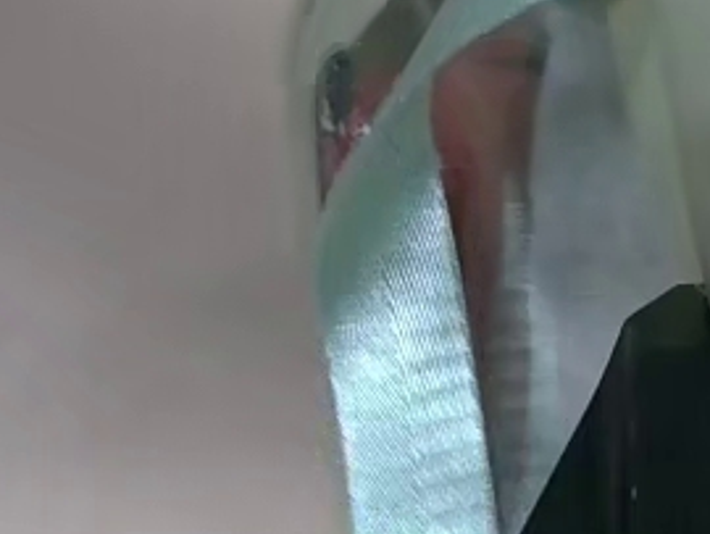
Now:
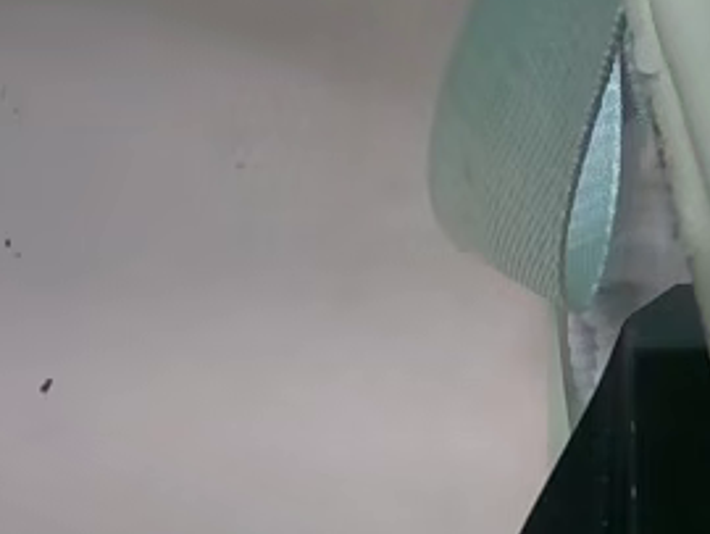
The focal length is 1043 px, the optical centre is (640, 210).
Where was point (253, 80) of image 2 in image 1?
[23, 242]
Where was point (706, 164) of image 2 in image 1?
moved
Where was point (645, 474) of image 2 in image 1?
on the gripper
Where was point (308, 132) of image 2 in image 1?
[78, 313]
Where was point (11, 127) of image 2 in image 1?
out of view
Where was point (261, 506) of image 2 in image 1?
out of view
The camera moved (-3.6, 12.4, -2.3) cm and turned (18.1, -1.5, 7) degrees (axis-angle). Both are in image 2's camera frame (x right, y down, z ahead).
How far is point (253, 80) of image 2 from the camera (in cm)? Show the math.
Match in image 1: (23, 242)
Lens distortion: too large to triangulate
Depth ≈ 23.9 cm
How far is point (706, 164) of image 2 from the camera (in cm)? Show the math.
Match in image 1: it moved, so can't triangulate
Depth ≈ 6.0 cm
